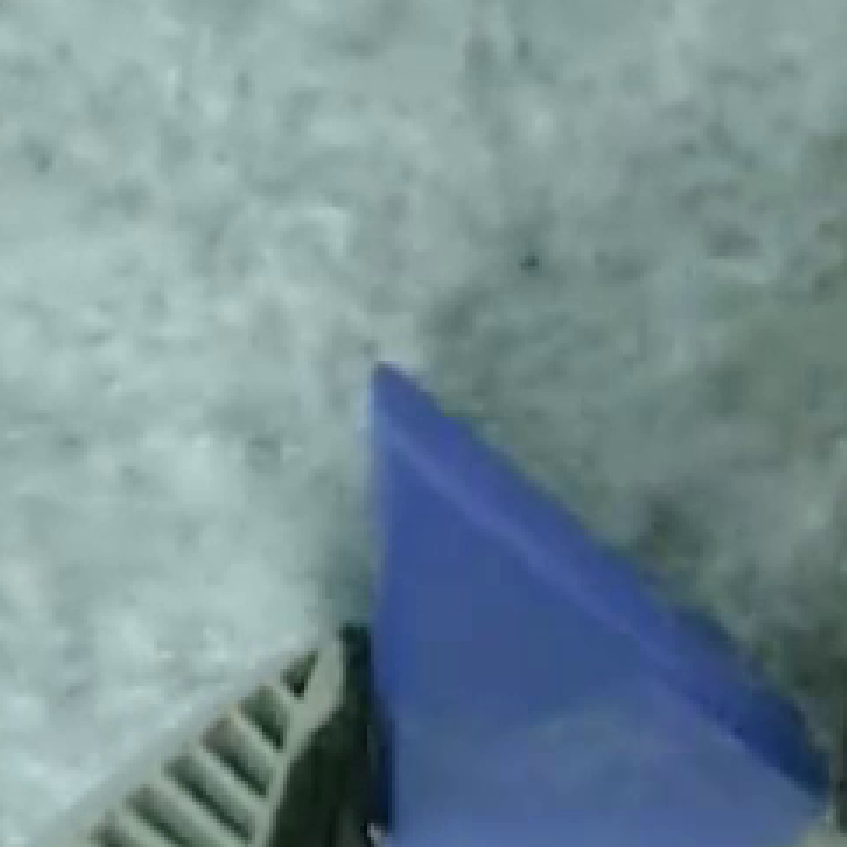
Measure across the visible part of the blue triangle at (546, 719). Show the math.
True span ≈ 3.4 cm
Opposite edges: (376, 722), (799, 717)
Apparent span = √((799 − 376)² + (722 − 717)²) = 423 px
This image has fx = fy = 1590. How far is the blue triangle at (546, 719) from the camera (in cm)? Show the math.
Depth = focal length × true span / apparent span = 1590 × 3.4 / 423 = 12.8 cm
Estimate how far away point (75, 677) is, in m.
0.132
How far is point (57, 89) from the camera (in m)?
0.111
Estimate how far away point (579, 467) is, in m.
0.123
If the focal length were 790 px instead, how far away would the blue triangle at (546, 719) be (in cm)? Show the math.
Depth = focal length × true span / apparent span = 790 × 3.4 / 423 = 6.3 cm
